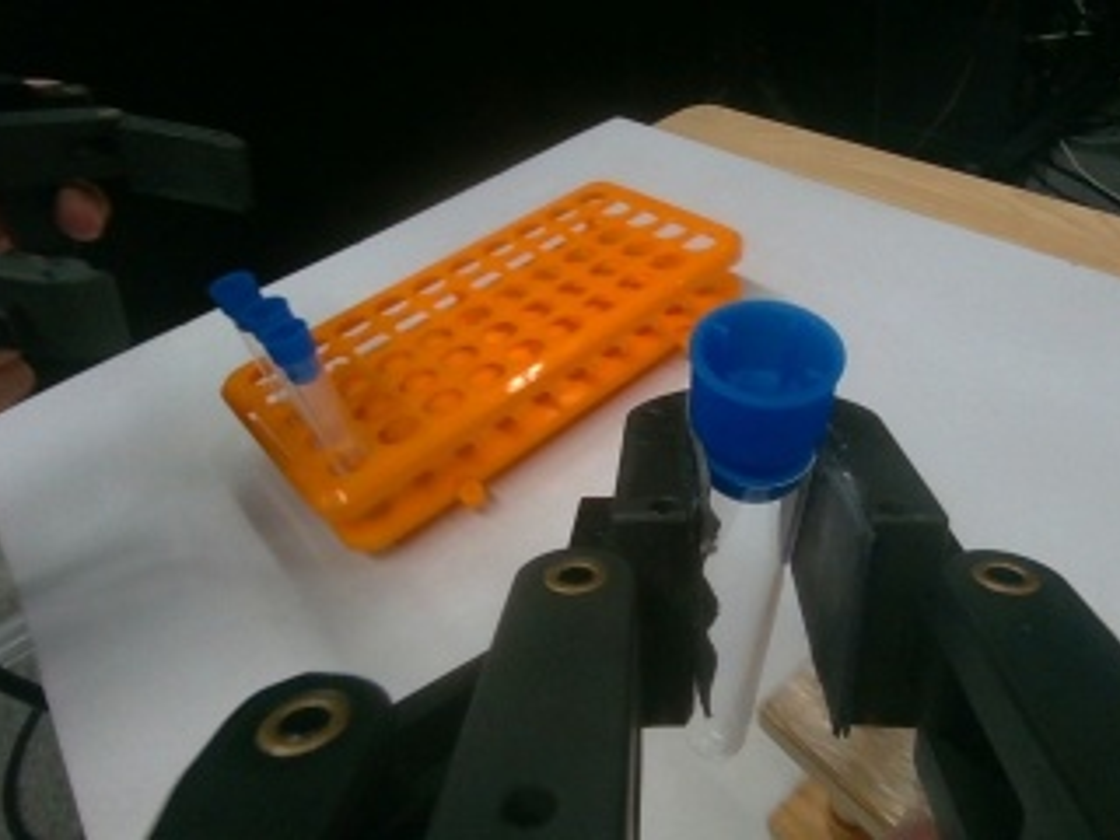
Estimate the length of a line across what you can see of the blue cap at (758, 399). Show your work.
Real size ≈ 1.3 cm
Opposite edges: (691, 399), (831, 399)
Size in pixels = 831 - 691 = 140 px
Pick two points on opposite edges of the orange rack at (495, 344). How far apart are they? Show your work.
Real size ≈ 23.6 cm
Opposite edges: (290, 475), (732, 234)
Size in pixels = √((732 - 290)² + (475 - 234)²) = 503 px
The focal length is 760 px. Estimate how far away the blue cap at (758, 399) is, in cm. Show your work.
Distance from the camera = focal length · real size / size in pixels = 760 · 1.3 / 140 = 7.1 cm
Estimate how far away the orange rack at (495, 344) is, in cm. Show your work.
Distance from the camera = focal length · real size / size in pixels = 760 · 23.6 / 503 = 35.7 cm
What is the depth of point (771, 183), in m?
0.531
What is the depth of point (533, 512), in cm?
33.7
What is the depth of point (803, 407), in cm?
6.8
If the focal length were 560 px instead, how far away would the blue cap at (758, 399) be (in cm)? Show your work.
Distance from the camera = focal length · real size / size in pixels = 560 · 1.3 / 140 = 5.2 cm
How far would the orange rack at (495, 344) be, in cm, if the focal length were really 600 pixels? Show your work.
Distance from the camera = focal length · real size / size in pixels = 600 · 23.6 / 503 = 28.2 cm
